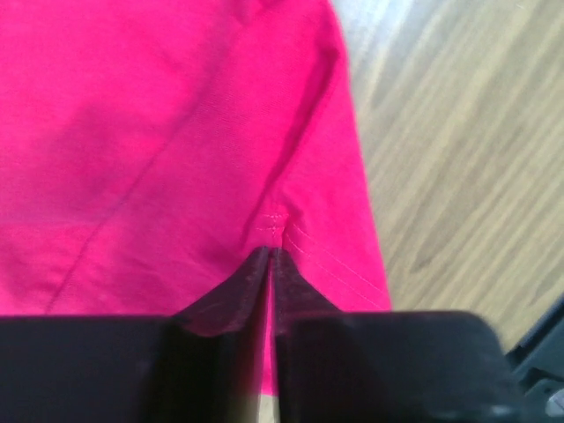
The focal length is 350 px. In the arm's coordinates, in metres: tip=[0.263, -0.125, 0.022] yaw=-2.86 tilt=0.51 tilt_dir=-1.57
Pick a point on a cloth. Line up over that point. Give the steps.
Cloth: at (179, 134)
Spot straight below the gripper: (268, 244)
Error right in the picture ≈ -0.033 m
Error up in the picture ≈ 0.051 m
Picture right, in the arm's axes = (cos(yaw), sin(yaw)) = (cos(-2.86), sin(-2.86)) = (-0.961, -0.278)
Picture up, in the arm's axes = (-sin(yaw), cos(yaw)) = (0.278, -0.961)
Move = error right × picture right + error up × picture up = -0.033 × (-0.961, -0.278) + 0.051 × (0.278, -0.961) = (0.046, -0.040) m
Target = tip + move = (0.263, -0.125) + (0.046, -0.040) = (0.309, -0.165) m
Distance to move = √(0.046² + (-0.040)²) = 0.061 m
Lined up before moving (within 0.02 m)? 0.061 ≥ 0.02, so no
